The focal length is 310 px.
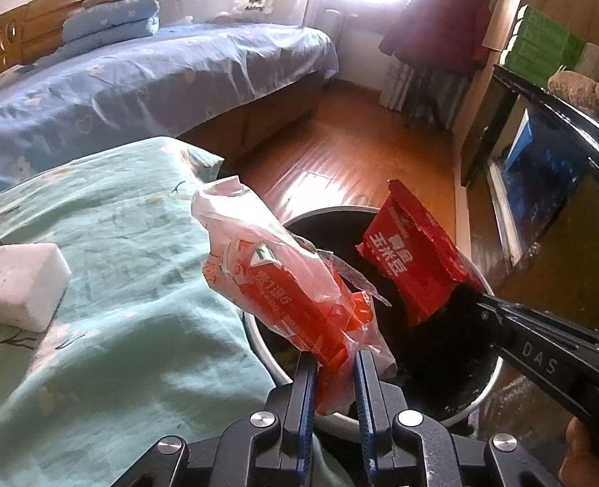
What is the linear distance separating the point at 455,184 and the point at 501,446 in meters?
1.462

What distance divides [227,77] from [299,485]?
2.967 feet

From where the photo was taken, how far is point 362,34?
191.2cm

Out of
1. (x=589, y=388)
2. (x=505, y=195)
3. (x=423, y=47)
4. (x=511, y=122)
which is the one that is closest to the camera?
(x=589, y=388)

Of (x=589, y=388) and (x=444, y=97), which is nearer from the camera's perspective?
(x=589, y=388)

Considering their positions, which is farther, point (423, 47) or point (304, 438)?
point (423, 47)

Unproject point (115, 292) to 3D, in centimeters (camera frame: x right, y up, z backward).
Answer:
(-11.2, -2.5, -16.1)

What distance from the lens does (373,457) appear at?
61 mm

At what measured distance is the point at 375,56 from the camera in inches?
78.03

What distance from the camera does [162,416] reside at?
11.5 centimetres

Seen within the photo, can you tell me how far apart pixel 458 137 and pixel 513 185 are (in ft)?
3.688

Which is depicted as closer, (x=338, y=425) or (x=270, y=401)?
(x=270, y=401)

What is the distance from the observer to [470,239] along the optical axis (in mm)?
813

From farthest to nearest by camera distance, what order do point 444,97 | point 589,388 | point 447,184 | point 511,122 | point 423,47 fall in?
1. point 444,97
2. point 423,47
3. point 447,184
4. point 511,122
5. point 589,388

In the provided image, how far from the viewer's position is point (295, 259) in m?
0.115

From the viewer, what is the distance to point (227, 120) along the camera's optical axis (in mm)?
889

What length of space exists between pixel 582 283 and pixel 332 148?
1242mm

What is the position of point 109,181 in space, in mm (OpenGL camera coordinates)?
(-171, 60, -235)

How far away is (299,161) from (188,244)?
1109 mm

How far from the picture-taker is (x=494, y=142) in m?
0.867

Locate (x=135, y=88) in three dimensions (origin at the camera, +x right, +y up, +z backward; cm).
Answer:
(-33.8, 32.1, -50.4)

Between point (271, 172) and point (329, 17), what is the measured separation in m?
1.239

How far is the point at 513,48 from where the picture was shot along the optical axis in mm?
859
